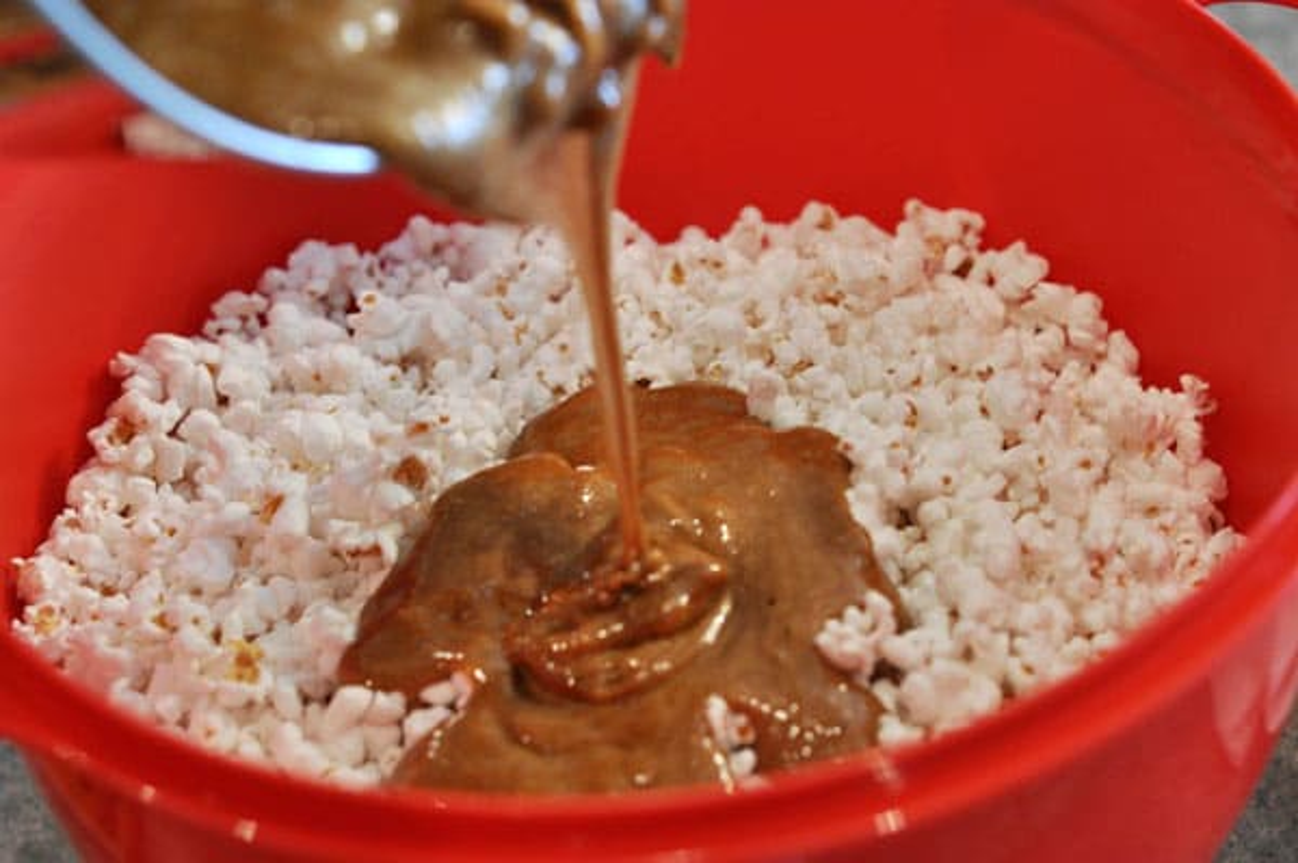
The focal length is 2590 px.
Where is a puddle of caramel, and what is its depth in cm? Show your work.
Position in the image: (634, 623)
Edges: (345, 680), (864, 537)
Size in the image = √((864 − 345)² + (680 − 537)²) = 538 px
Physical size ≈ 12.5 cm
Distance from the camera = focal length × physical size / size in the image = 2590 × 12.5 / 538 = 60.2 cm
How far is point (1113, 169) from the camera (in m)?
0.69
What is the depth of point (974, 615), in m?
0.60
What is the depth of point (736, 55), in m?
0.74
